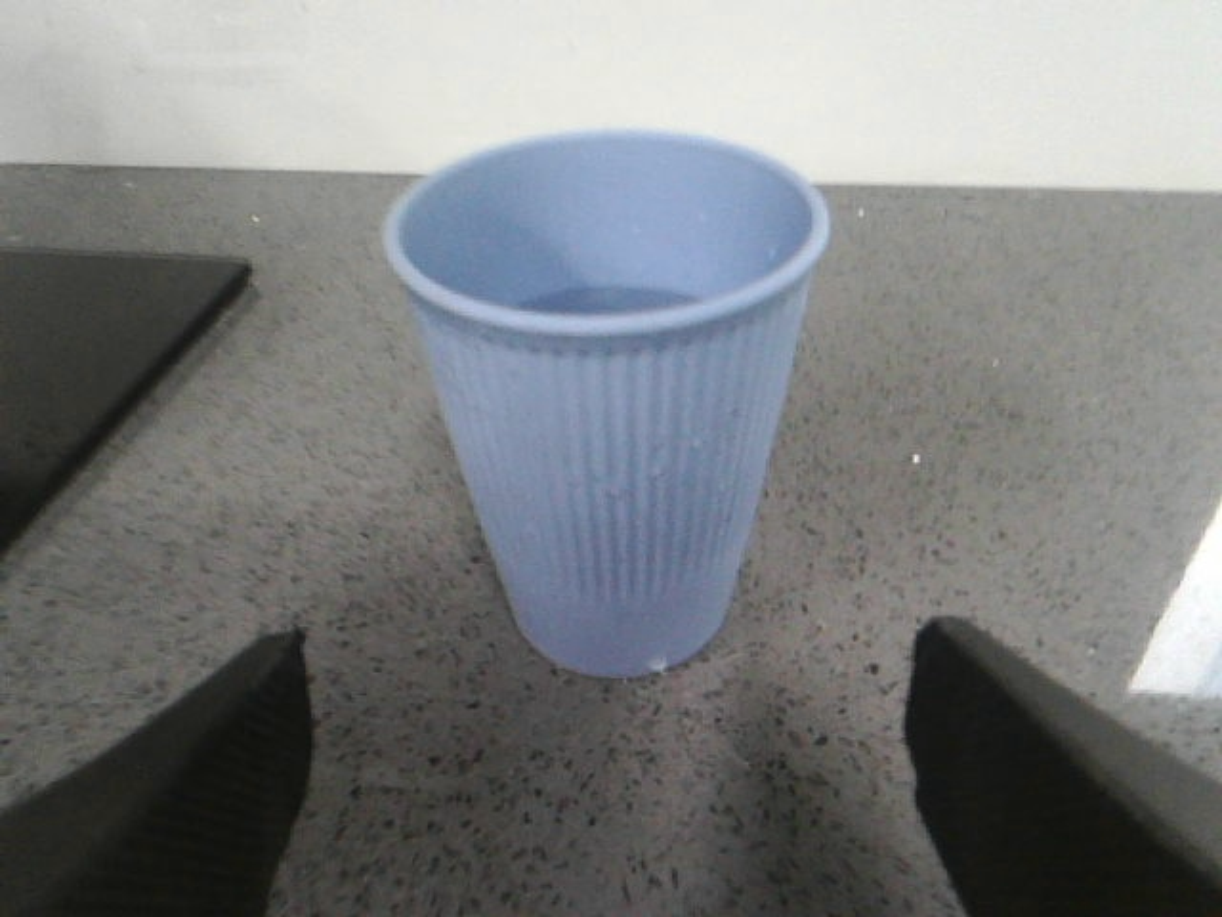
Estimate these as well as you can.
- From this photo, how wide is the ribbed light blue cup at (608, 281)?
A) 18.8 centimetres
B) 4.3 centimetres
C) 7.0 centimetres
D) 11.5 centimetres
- C
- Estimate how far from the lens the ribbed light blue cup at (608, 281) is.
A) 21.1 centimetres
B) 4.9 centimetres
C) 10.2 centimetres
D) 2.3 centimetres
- A
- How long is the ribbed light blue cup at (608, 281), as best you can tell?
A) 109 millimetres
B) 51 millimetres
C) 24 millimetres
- A
